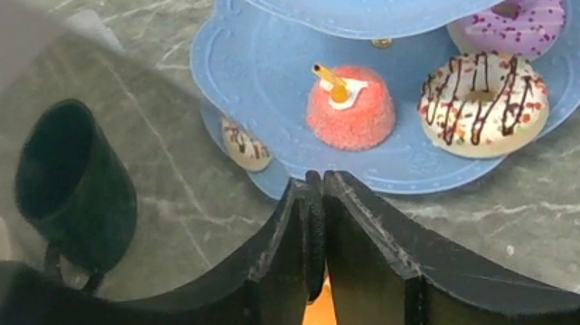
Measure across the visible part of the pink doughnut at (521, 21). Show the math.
True span ≈ 6.3 cm
Edge pixels: (473, 51), (563, 5)
Span in the image = √((563 − 473)² + (51 − 5)²) = 101 px
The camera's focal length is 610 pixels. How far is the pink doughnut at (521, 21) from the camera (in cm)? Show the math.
Depth = focal length × true span ÷ span in the image = 610 × 6.3 ÷ 101 = 38.0 cm
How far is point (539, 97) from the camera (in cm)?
33.2
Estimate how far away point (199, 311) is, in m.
0.068
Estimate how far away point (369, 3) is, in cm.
31.3
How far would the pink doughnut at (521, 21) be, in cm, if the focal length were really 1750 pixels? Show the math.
Depth = focal length × true span ÷ span in the image = 1750 × 6.3 ÷ 101 = 109.2 cm
